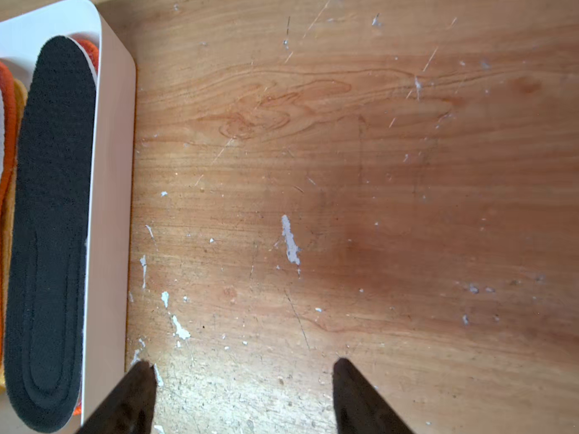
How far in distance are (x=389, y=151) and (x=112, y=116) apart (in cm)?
17.0

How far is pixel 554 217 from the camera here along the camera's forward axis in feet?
0.507

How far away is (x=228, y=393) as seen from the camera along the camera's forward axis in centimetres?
16.9

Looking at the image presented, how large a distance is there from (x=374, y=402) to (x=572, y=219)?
137 millimetres

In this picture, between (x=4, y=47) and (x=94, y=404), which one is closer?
(x=94, y=404)

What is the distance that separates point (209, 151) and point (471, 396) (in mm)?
186

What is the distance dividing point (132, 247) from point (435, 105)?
203mm

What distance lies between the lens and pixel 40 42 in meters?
0.185

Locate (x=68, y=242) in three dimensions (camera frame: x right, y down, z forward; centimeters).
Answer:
(-14.3, 1.6, 16.1)

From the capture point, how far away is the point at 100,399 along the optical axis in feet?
0.505

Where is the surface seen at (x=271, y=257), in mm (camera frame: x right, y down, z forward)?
(-12, 22, 171)

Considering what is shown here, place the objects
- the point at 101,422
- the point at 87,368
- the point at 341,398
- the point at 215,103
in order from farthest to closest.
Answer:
1. the point at 215,103
2. the point at 87,368
3. the point at 341,398
4. the point at 101,422

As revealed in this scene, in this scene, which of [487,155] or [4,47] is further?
[4,47]

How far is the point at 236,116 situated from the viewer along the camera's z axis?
0.181m

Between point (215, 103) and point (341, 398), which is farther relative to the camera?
point (215, 103)

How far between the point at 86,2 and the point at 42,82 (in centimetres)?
6.4

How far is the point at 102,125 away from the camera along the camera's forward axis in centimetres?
15.7

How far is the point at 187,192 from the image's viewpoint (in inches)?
7.17

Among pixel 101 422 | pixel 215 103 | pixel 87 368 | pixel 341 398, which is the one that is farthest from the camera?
pixel 215 103

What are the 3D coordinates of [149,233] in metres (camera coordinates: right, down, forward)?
(-0.099, 0.011, 0.184)

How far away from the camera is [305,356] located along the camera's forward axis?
164 mm

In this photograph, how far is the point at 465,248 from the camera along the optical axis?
15.8 centimetres
